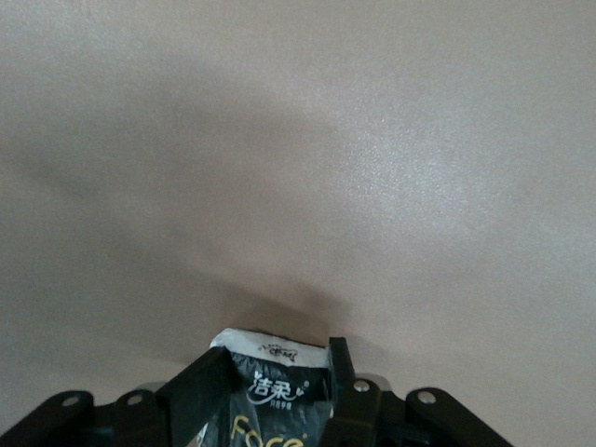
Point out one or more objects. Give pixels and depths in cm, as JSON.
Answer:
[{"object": "black packet", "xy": [278, 392], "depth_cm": 13.3}]

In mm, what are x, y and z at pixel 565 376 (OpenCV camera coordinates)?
(125, 71, 168)

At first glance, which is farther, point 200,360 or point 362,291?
point 362,291

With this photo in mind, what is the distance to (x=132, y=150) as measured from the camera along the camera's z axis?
139mm

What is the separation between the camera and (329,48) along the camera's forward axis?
135mm

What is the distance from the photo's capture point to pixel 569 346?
165mm

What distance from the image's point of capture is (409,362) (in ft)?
0.537

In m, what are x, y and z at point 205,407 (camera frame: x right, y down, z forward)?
(-0.033, 0.064, 0.125)

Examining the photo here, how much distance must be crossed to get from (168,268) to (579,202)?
0.176 m

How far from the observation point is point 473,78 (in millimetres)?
139

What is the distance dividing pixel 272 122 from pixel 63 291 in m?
0.112

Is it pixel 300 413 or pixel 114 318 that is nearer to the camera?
pixel 300 413

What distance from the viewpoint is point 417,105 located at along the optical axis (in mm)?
141

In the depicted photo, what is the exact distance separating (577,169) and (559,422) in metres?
0.122

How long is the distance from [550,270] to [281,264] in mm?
118

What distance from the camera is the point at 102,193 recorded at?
0.142 m

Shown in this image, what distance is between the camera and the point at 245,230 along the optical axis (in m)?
0.148
